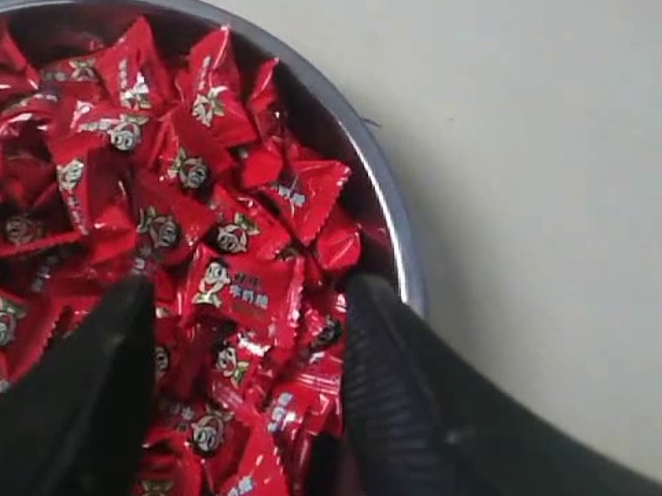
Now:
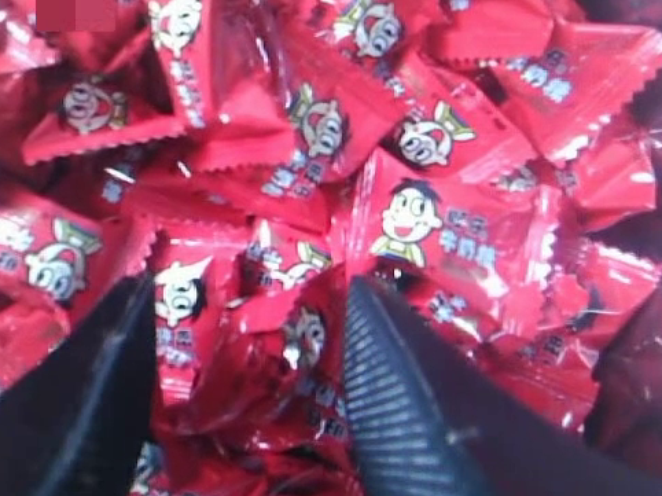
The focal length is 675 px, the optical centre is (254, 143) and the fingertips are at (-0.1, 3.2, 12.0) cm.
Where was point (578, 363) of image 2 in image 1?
[326, 363]
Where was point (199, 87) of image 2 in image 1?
[82, 209]
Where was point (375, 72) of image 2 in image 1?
[196, 197]
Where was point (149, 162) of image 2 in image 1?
[60, 265]
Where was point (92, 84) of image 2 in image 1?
[24, 216]
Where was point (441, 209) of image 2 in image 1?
[230, 272]
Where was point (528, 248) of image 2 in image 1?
[289, 295]
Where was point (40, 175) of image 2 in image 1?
out of view
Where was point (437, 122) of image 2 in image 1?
[236, 225]
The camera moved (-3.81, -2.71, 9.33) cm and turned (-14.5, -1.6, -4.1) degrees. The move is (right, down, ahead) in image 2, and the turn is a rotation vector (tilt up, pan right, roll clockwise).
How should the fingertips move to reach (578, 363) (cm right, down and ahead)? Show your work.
In image 1: (326, 363)
Lens distortion: small
With the camera's turn undone = (326, 363) rotated by (14.5, 1.6, 4.1) degrees = (332, 190)
Parallax in x = 332 - 578 = -246 px
Pixels from centre = 332 - 254 = 78 px
Depth = (focal length * move right - pixels from centre * move ahead) / parallax = (675 * (-3.81) - 78 * 9.33) / (-246) = (-2571.75 - 727.74) / (-246) = -3299.49 / (-246) = 13.4 cm
Right of the camera = (x - centre x) * depth / focal length = (578 - 254) * 13.4 / 675 = 6.4 cm
Down from the camera = (y - centre y) * depth / focal length = (363 - 143) * 13.4 / 675 = 4.4 cm
From the fingertips = (right, down, depth) - fingertips = (6.4, 4.4, 13.4) - (-0.1, 3.2, 12.0) = (6.5, 1.2, 1.4) cm
Is that point where the fingertips would close? no
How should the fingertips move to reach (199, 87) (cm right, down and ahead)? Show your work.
In image 1: (82, 209)
Lens distortion: small
With the camera's turn undone = (82, 209) rotated by (14.5, 1.6, 4.1) degrees = (102, 25)
Parallax in x = 102 - 199 = -97 px
Pixels from centre = 102 - 254 = -152 px
Depth = (focal length * move right - pixels from centre * move ahead) / parallax = (675 * (-3.81) - (-152) * 9.33) / (-97) = (-2571.75 - (-1418.16)) / (-97) = -1153.59 / (-97) = 11.9 cm
Right of the camera = (x - centre x) * depth / focal length = (199 - 254) * 11.9 / 675 = -1.0 cm
Down from the camera = (y - centre y) * depth / focal length = (87 - 143) * 11.9 / 675 = -1.0 cm
From the fingertips = (right, down, depth) - fingertips = (-1.0, -1.0, 11.9) - (-0.1, 3.2, 12.0) = (-0.9, -4.2, -0.1) cm
Is that point where the fingertips would close? no
